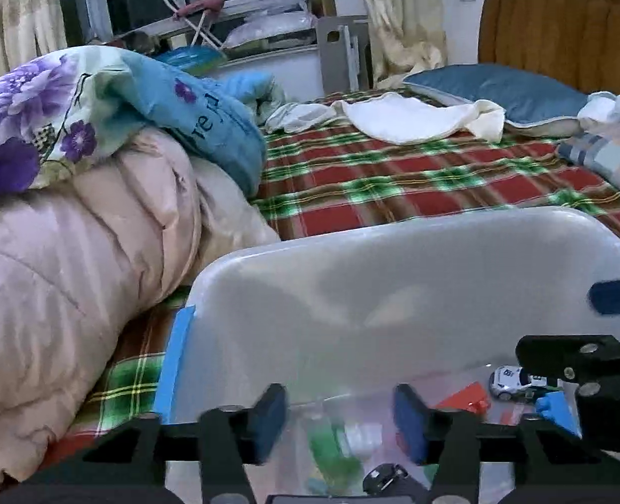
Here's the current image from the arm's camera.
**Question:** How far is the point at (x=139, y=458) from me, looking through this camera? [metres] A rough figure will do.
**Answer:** 0.07 m

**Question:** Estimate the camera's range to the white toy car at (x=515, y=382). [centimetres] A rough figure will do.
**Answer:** 25 cm

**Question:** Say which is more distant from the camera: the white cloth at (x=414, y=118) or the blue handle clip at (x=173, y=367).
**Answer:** The white cloth

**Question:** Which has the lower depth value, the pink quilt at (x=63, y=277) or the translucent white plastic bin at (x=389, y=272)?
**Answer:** The translucent white plastic bin

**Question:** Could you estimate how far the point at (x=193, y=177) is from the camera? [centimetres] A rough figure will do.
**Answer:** 41 cm

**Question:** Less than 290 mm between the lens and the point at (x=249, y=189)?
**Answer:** No

